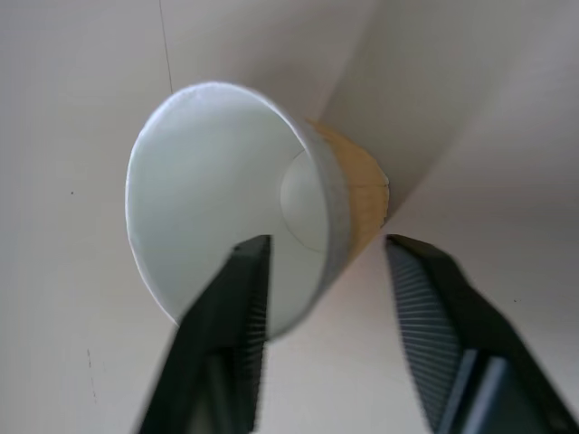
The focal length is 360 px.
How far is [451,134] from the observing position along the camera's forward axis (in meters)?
0.15

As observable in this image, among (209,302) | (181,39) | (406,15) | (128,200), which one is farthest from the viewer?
(181,39)

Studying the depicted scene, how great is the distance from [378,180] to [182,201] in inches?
3.14

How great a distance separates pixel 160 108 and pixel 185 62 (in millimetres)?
140

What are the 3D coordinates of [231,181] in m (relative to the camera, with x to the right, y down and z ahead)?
(-0.024, -0.016, 0.149)

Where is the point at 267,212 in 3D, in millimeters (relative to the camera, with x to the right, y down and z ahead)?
(-10, -3, 167)

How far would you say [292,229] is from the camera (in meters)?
0.18

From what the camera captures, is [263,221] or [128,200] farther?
[263,221]

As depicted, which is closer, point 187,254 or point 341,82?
point 187,254

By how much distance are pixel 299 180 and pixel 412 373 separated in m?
0.10

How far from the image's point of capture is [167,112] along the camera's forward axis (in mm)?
104

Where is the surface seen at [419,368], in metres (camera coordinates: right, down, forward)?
(0.030, 0.034, 0.081)

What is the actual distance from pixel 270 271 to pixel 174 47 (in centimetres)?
18.9

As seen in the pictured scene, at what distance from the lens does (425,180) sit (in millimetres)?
153

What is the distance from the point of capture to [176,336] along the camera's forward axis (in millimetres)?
67

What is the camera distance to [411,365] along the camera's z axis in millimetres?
87

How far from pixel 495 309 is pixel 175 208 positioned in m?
0.10

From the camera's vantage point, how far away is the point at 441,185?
0.15 metres

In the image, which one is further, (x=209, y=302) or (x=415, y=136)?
(x=415, y=136)

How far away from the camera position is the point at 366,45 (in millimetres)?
161

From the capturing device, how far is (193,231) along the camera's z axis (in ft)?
0.45

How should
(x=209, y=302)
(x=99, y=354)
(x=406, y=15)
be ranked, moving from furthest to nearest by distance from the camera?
(x=99, y=354) > (x=406, y=15) > (x=209, y=302)
